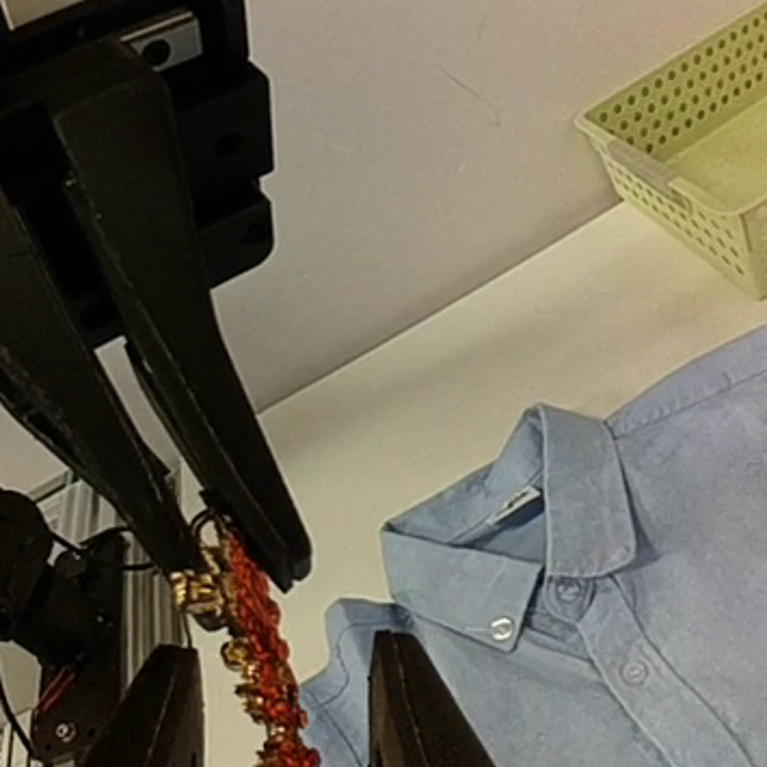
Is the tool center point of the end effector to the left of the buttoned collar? Yep
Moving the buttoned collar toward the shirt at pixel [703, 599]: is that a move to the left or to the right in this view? right
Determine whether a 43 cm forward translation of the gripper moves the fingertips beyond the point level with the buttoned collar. Yep
